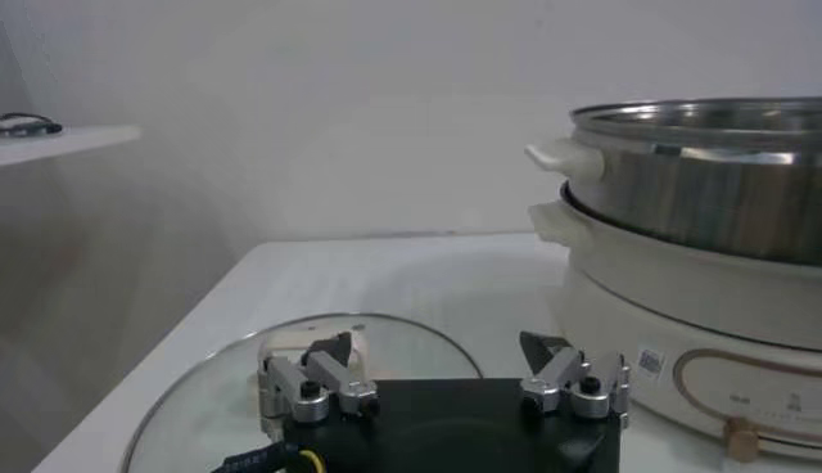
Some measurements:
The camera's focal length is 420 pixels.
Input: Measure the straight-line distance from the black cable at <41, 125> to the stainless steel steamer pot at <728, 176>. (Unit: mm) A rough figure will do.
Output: ~699 millimeters
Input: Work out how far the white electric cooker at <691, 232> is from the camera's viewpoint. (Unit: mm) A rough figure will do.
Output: ~266 millimeters
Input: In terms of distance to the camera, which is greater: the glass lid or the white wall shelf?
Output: The white wall shelf
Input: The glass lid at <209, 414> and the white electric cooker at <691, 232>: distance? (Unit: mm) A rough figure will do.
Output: ~386 millimeters
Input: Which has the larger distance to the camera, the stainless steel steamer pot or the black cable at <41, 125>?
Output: The black cable
